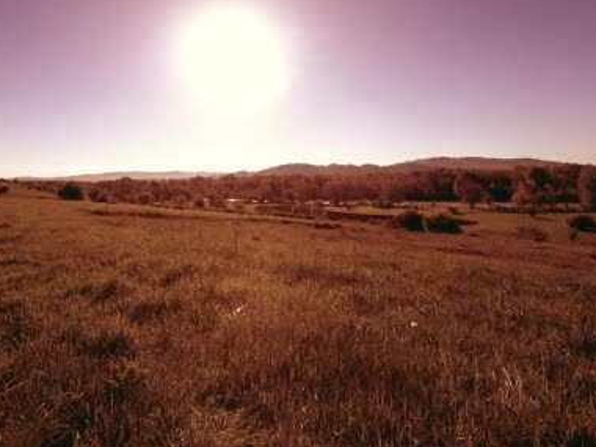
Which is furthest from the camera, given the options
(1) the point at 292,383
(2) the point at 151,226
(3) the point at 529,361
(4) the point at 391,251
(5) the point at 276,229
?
(5) the point at 276,229

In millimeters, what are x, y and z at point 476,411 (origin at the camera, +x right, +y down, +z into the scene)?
(1444, 1591, 3241)

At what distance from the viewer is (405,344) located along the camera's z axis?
4757 mm

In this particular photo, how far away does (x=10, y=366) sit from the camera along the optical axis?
10.9ft

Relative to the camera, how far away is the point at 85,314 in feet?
16.5

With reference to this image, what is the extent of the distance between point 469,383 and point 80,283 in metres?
7.16

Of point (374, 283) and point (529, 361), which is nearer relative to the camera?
point (529, 361)

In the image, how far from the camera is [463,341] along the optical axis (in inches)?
201

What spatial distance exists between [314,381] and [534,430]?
1716 millimetres

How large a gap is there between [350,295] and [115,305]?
441cm

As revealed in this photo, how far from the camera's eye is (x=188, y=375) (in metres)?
3.43

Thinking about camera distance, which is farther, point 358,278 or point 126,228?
point 126,228

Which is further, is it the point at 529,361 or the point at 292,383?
the point at 529,361

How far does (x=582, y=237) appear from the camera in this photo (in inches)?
2455

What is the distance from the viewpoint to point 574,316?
6958 mm

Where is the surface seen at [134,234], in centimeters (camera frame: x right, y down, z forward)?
(-957, 66, 1925)

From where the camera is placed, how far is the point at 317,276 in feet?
30.5

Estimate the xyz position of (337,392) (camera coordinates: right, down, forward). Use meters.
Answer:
(0.33, 1.57, 3.35)

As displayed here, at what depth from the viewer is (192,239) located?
694 inches

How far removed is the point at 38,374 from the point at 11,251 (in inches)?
442

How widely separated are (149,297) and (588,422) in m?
5.86

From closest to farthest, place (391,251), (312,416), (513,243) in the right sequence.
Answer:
(312,416), (391,251), (513,243)

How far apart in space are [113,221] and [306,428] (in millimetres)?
33404
